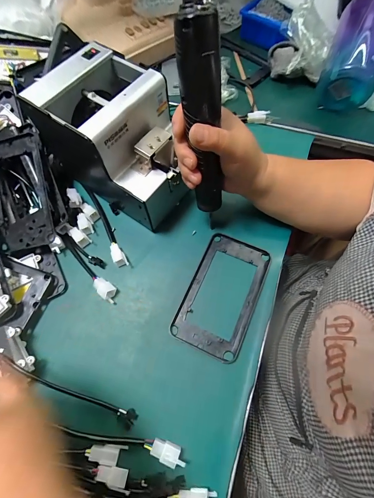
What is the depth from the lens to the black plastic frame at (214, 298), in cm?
34.0
